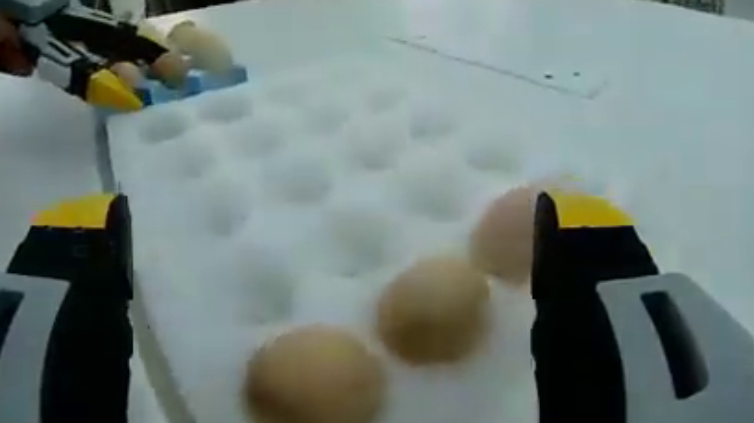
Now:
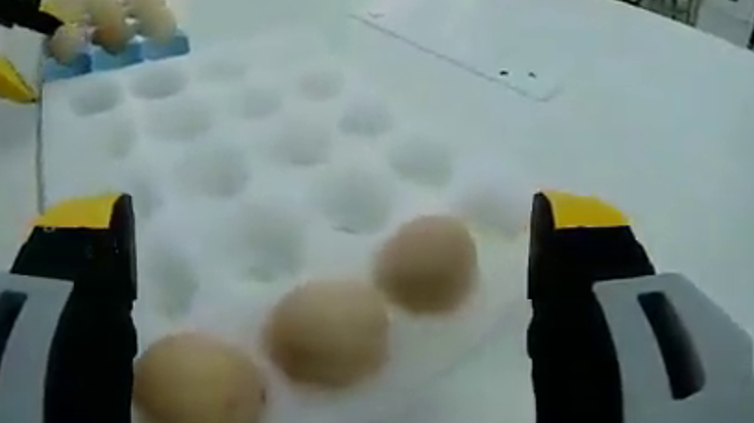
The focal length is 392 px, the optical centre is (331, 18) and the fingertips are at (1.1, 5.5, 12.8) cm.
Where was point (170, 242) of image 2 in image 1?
[261, 250]
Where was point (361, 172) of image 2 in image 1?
[436, 172]
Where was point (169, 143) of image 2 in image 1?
[245, 160]
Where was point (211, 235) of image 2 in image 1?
[301, 239]
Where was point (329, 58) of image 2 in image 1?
[382, 77]
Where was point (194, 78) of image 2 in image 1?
[259, 103]
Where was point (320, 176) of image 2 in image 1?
[399, 178]
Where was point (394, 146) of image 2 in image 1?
[461, 147]
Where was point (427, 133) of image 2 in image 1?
[489, 134]
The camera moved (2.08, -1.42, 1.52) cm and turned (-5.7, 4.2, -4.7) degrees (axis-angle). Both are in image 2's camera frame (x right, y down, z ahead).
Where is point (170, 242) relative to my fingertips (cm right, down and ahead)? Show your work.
Same point in image 1: (261, 250)
Lens distortion: too large to triangulate
Estimated depth ≈ 14.2 cm
Right of the camera ≈ -7.1 cm
Down from the camera ≈ 9.9 cm
From the fingertips = (right, down, depth) - fingertips = (-7.1, 9.9, 14.2) - (1.1, 5.5, 12.8) = (-8.2, 4.4, 1.4) cm
If I closed now, would that point be between the fingertips? no
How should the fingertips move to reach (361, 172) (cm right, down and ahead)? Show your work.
Same point in image 1: (436, 172)
Lens distortion: too large to triangulate
Estimated depth ≈ 19.9 cm
Right of the camera ≈ 1.6 cm
Down from the camera ≈ 8.3 cm
From the fingertips = (right, down, depth) - fingertips = (1.6, 8.3, 19.9) - (1.1, 5.5, 12.8) = (0.5, 2.8, 7.1) cm
If I closed now, would that point be between the fingertips? no
